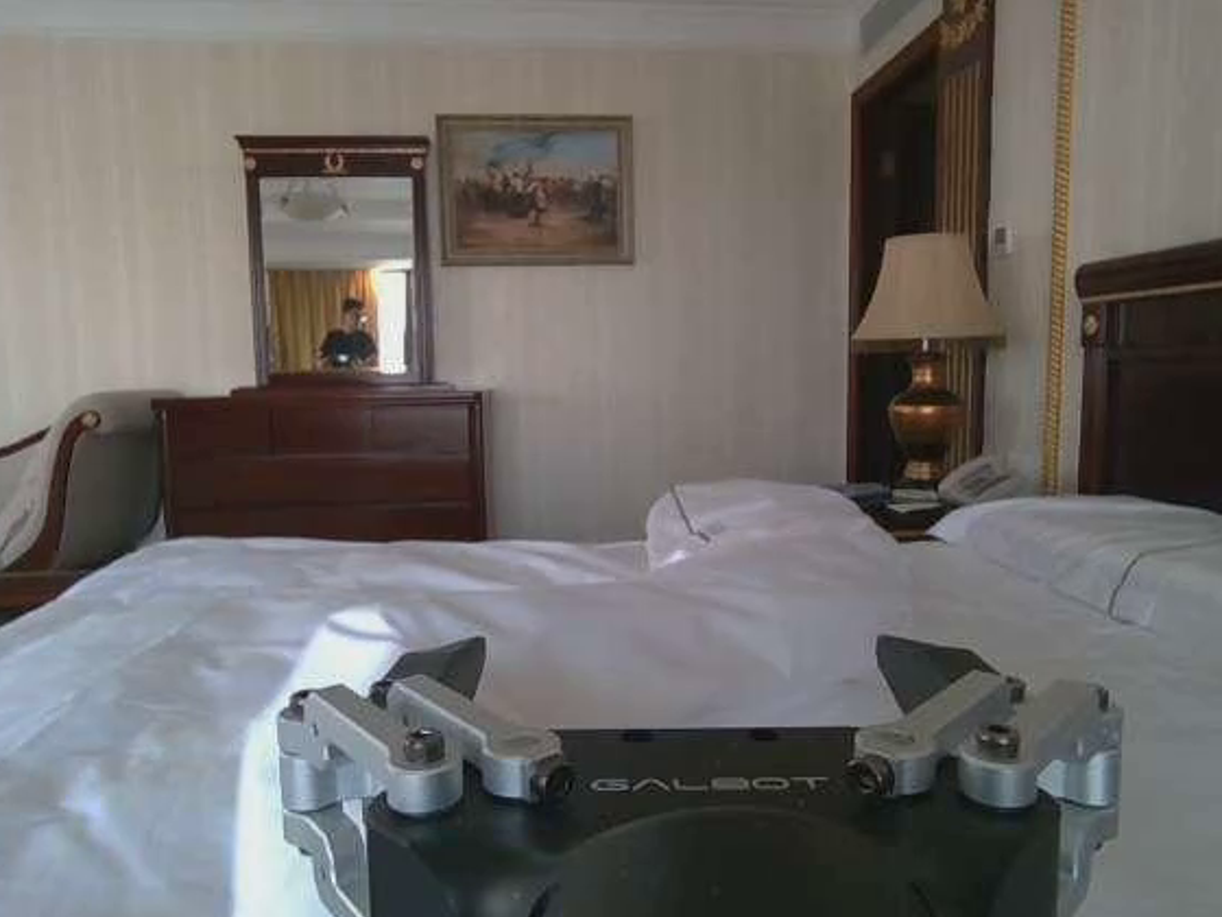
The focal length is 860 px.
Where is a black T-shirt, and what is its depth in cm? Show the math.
Position in the image: (343, 348)
Endpoints: (321, 348), (376, 348)
Size in pixels = 376 - 321 = 55 px
Actual size ≈ 22.0 cm
Depth = focal length × actual size / size in pixels = 860 × 22.0 / 55 = 344.0 cm
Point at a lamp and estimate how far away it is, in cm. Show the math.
Position in the image: (926, 302)
Endpoints: (892, 431), (963, 236)
Size in pixels = √((963 - 892)² + (431 - 236)²) = 208 px
Actual size ≈ 57.8 cm
Depth = focal length × actual size / size in pixels = 860 × 57.8 / 208 = 239.0 cm
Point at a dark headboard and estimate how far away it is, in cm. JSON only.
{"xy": [1207, 337], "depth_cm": 165.8}
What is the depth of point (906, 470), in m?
2.542
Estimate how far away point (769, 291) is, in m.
3.708
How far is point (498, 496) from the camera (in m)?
3.676
